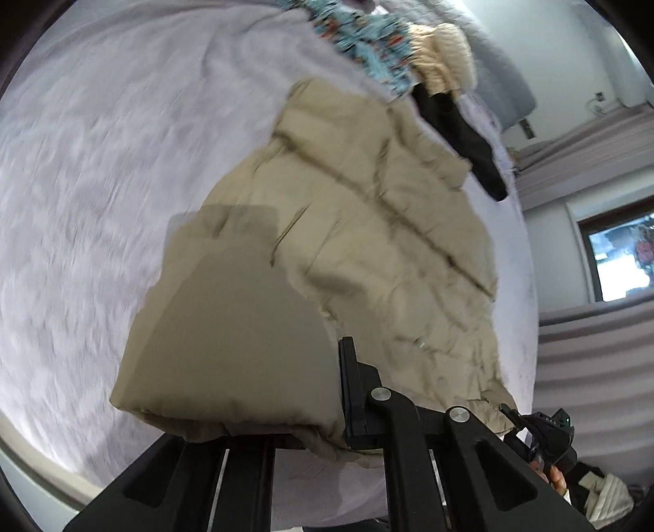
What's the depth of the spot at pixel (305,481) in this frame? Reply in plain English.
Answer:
Seen from the camera, the spot at pixel (305,481) lies at a depth of 0.218 metres.
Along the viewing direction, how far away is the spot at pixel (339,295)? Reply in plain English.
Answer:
Along the camera's viewing axis, the spot at pixel (339,295) is 0.243 metres out.
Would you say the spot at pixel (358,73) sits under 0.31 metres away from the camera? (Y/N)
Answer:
N
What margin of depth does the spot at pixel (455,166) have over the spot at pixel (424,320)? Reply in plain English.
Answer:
The spot at pixel (455,166) is farther from the camera than the spot at pixel (424,320) by 0.152 metres.
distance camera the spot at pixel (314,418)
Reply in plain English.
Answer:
The range from the camera to the spot at pixel (314,418) is 0.063 metres.
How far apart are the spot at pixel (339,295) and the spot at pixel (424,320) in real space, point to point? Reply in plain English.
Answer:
Measured point to point, the spot at pixel (339,295) and the spot at pixel (424,320) are 0.137 metres apart.
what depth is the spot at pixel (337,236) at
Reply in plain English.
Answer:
The z-distance from the camera to the spot at pixel (337,236) is 0.261 metres.
